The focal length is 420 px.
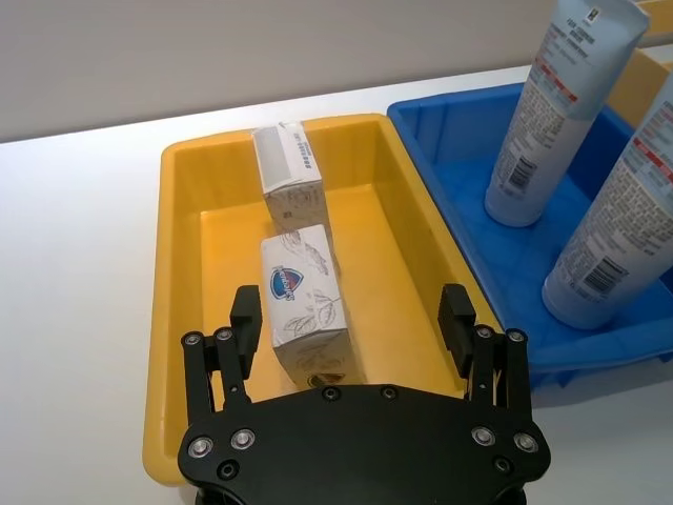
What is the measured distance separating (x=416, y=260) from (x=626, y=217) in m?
0.13

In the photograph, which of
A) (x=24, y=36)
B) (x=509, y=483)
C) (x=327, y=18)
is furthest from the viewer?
(x=327, y=18)

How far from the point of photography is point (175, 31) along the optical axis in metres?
0.38

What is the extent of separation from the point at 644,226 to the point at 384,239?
18.5cm

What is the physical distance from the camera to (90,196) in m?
0.38

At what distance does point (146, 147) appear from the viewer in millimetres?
422

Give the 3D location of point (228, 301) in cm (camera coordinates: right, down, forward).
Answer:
(-8.3, 3.7, 32.2)

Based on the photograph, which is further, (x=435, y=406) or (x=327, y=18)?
(x=327, y=18)

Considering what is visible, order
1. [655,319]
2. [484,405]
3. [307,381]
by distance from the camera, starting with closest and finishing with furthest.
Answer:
[484,405]
[307,381]
[655,319]

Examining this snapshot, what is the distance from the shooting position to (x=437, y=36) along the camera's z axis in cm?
46.9

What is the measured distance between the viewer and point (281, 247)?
8.69 inches

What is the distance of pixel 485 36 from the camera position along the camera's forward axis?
490mm

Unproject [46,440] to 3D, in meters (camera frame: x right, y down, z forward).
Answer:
(-0.185, 0.119, 0.261)

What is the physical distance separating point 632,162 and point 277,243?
7.93 inches

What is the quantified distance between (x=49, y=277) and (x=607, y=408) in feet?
1.37

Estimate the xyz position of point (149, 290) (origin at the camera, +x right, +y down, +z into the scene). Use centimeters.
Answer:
(-14.8, 3.0, 32.9)

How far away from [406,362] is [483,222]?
15.4cm

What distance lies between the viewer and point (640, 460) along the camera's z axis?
24.1 centimetres

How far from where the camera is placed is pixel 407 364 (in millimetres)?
289

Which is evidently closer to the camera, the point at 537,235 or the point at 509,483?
the point at 509,483

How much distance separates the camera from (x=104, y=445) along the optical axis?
260 millimetres

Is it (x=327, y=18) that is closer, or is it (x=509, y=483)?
(x=509, y=483)

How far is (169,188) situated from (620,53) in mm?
299
